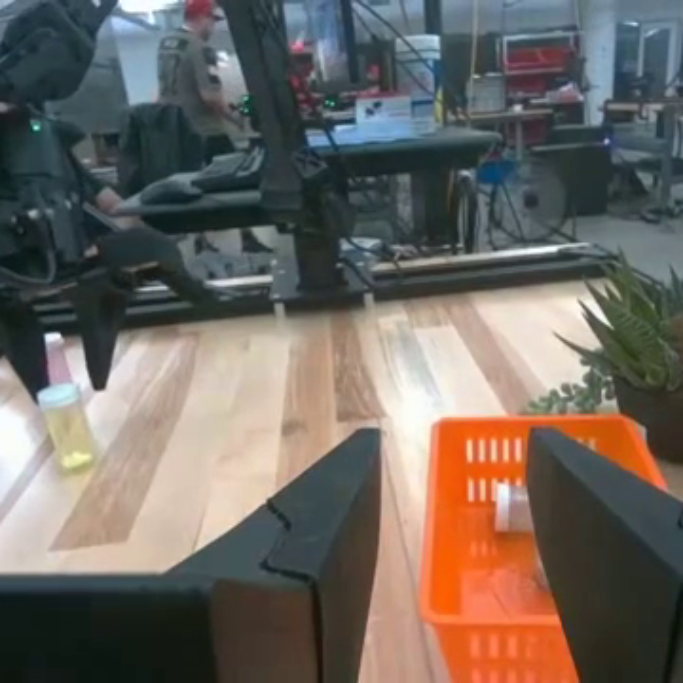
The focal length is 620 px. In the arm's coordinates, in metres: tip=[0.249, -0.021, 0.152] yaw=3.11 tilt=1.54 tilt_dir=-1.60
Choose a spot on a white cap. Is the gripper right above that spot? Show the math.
White cap: at (59, 395)
Where the gripper would land: below the picture
Gap right in the picture: about -0.256 m
Gap up in the picture: about 0.296 m
Picture right, in the arm's axes = (cos(yaw), sin(yaw)) = (cos(3.11), sin(3.11)) = (-1.000, 0.032)
Picture up, in the arm's axes = (-sin(yaw), cos(yaw)) = (-0.032, -1.000)
Move = gap right * picture right + gap up * picture up = -0.256 * (-1.000, 0.032) + 0.296 * (-0.032, -1.000) = (0.247, -0.304) m
New position = tip + move = (0.249, -0.021) + (0.247, -0.304) = (0.496, -0.325) m
Length of the move = sqrt(0.247^2 + (-0.304)^2) = 0.392 m
Lined up (within 0.02 m)? 0.392 >= 0.02, so no
